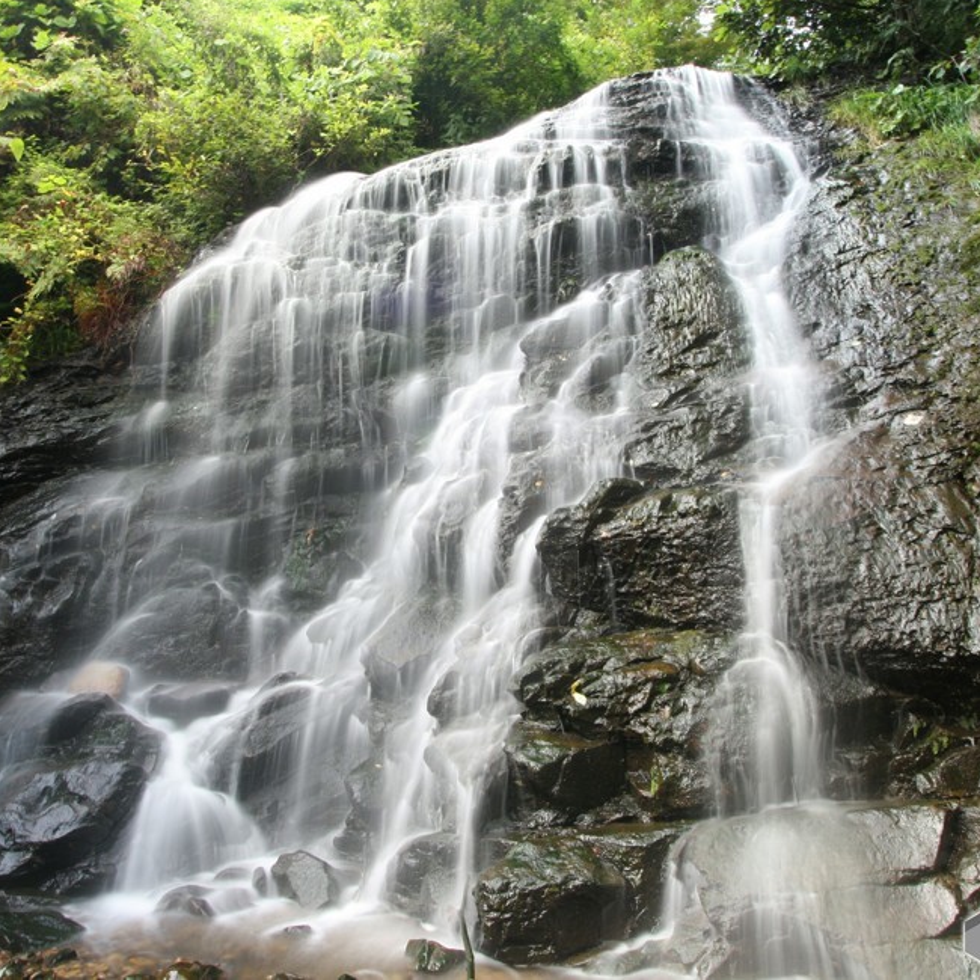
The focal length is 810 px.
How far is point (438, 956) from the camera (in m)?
4.24
